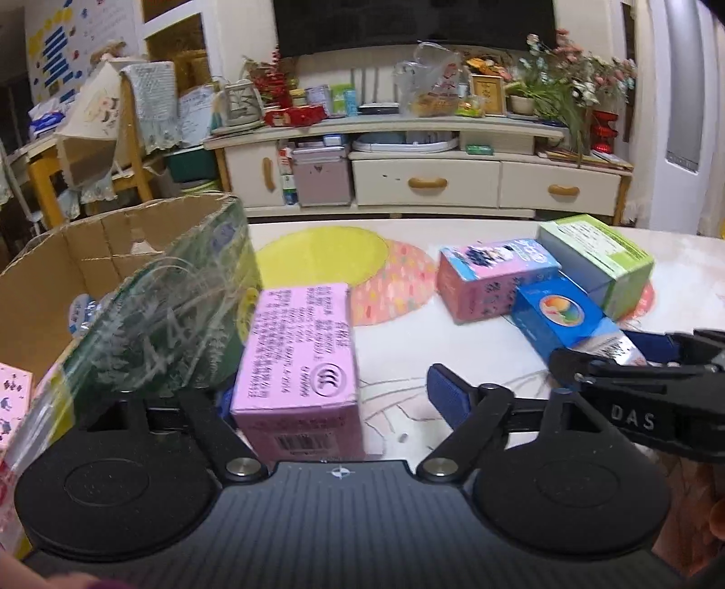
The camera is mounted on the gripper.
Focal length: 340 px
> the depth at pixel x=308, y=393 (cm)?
around 9.8 centimeters
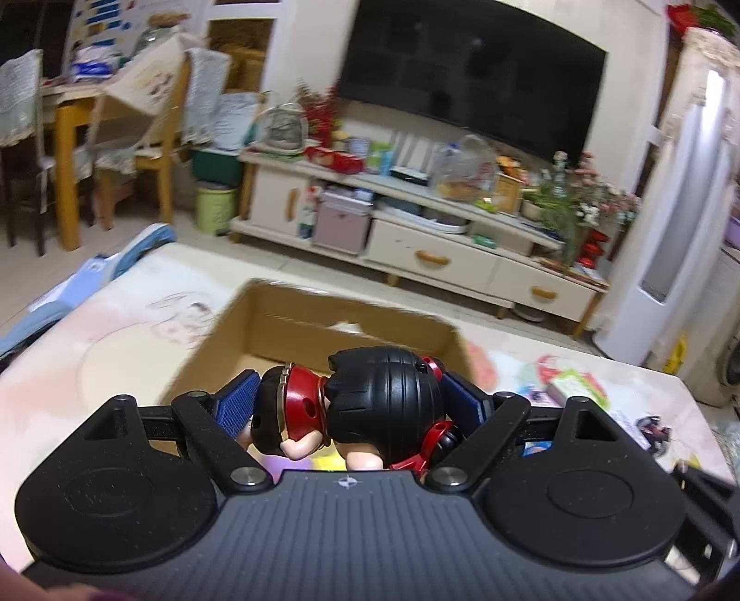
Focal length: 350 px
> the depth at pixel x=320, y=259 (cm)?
around 153.7 centimeters
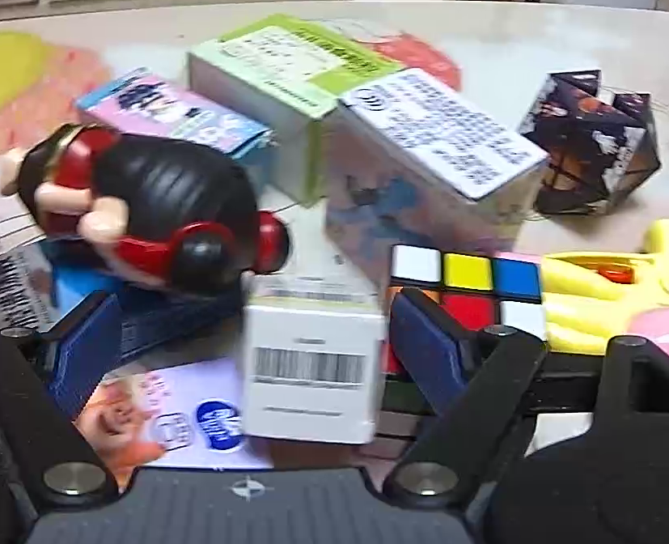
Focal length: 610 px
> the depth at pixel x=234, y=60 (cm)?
around 31.4 centimeters
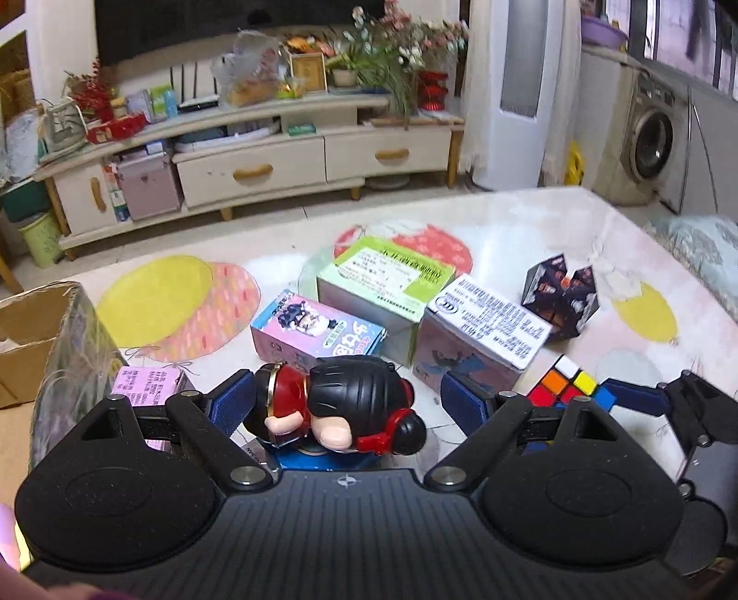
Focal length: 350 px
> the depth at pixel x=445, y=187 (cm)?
around 144.1 centimeters
